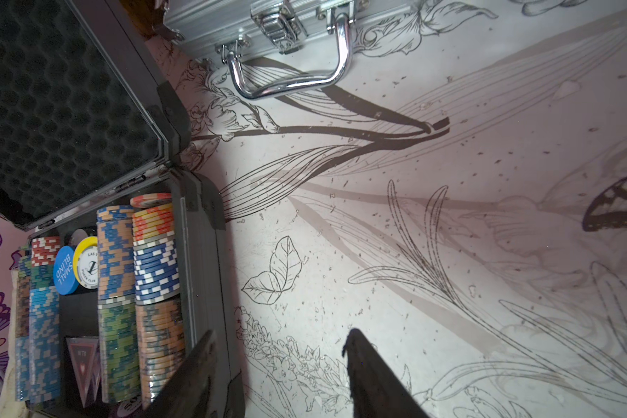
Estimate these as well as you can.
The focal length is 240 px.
How far is the poker case at <68, 122> from me, looking through this camera?
Answer:
Around 233 mm.
Do we move right or left to line up with the poker case at <68, 122>?
Answer:
Easy: left.
